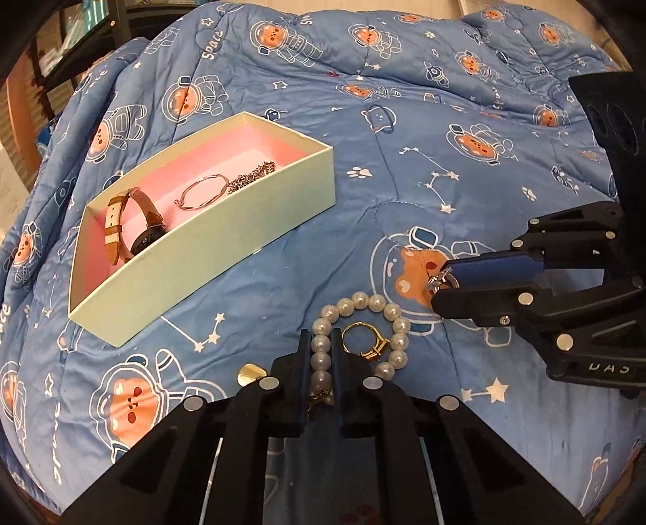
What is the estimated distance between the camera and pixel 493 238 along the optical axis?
0.512 ft

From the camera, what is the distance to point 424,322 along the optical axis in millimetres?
125

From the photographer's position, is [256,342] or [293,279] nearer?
[256,342]

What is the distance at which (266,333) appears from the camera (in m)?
0.125

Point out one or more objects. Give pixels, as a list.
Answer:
- bead bracelet (365, 336)

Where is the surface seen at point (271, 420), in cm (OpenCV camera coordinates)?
(-1.6, 4.6, 6.6)

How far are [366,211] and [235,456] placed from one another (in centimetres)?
16.8

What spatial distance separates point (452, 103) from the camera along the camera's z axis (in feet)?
1.165

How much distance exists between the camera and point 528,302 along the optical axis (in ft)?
0.239

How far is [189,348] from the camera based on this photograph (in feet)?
0.391

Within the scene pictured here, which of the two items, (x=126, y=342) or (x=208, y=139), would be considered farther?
(x=208, y=139)

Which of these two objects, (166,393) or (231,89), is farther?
(231,89)

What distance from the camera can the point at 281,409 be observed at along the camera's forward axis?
0.230ft

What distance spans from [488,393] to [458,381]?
0.066 ft

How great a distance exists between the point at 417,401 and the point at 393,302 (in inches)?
2.69

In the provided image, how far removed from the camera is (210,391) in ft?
0.346

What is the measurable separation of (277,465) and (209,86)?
1.449ft

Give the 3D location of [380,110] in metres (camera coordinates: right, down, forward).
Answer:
(0.074, -0.206, 0.262)
